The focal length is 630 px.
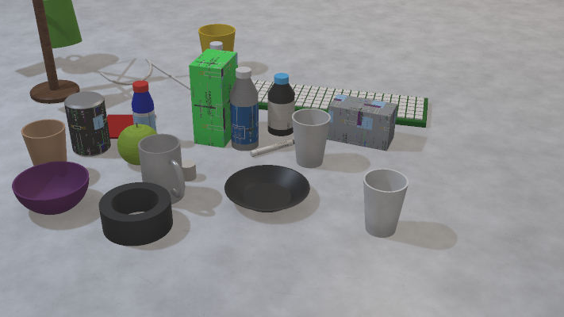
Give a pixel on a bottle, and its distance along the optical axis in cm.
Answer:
(281, 106), 129.0 cm

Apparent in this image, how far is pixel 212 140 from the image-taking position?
127.7 centimetres

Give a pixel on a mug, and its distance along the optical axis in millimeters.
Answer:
[163, 163], 1058 millimeters

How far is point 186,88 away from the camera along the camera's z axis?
153.0cm

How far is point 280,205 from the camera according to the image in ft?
3.597

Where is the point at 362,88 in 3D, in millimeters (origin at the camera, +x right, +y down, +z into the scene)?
(196, -171, 1542)

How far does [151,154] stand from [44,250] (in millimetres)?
224

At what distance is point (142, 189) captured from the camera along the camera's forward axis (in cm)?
105.9

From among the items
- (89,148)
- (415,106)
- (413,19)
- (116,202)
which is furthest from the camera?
(413,19)

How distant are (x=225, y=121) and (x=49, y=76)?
480 millimetres

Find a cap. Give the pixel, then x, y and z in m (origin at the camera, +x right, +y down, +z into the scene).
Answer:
(189, 169), at (-0.170, 0.021, 1.156)

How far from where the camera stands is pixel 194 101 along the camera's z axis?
124.2 centimetres

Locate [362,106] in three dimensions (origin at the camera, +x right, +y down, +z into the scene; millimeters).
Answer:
(163, -105, 1272)

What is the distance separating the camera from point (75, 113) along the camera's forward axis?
1.192 metres

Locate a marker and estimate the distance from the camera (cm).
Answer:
(272, 147), 126.1 cm

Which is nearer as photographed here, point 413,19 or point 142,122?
point 142,122

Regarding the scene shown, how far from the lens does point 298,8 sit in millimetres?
2098

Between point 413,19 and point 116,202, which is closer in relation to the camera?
point 116,202

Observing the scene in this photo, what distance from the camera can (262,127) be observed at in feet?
4.449

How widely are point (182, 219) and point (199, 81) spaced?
29.5 centimetres

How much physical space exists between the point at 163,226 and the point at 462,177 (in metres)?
0.567
